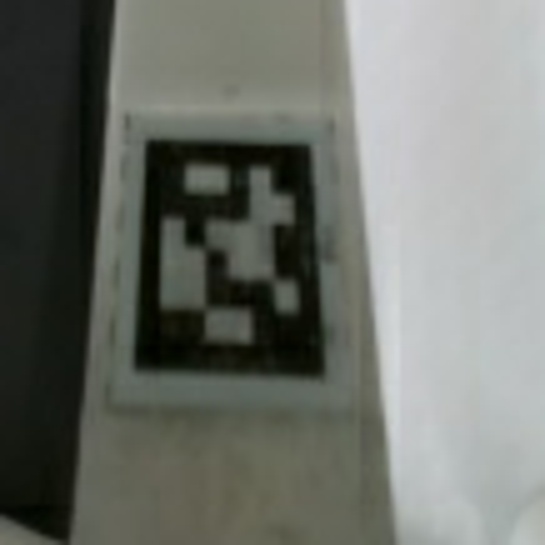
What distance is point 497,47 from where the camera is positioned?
8.22 inches

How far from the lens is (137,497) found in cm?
6.9

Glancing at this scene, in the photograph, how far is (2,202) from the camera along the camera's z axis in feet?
0.666

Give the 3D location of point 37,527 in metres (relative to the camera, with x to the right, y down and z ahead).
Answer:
(-0.070, 0.043, 0.230)

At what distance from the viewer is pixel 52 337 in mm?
215

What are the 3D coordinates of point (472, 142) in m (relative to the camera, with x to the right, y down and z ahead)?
(0.051, -0.019, 0.214)

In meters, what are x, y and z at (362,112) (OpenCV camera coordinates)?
(0.023, -0.023, 0.207)

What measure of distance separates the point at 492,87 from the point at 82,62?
0.344ft

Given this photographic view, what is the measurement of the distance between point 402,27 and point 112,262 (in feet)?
0.454

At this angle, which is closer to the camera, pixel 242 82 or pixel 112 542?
pixel 112 542

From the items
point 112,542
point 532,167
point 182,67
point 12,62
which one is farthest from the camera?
point 532,167

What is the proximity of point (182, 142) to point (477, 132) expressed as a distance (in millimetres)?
143

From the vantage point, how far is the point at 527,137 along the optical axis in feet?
0.709

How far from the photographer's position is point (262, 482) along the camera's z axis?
7.1 cm

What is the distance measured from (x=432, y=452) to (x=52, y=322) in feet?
0.365

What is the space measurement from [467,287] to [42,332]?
117 millimetres

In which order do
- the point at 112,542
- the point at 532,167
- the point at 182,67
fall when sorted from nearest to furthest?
the point at 112,542, the point at 182,67, the point at 532,167

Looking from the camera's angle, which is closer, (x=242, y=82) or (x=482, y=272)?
(x=242, y=82)

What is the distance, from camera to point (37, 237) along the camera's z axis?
20.7 centimetres

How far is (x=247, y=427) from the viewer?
0.073 meters

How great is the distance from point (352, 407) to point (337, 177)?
17mm

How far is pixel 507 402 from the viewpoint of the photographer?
23.6 centimetres

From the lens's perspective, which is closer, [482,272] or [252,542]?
[252,542]
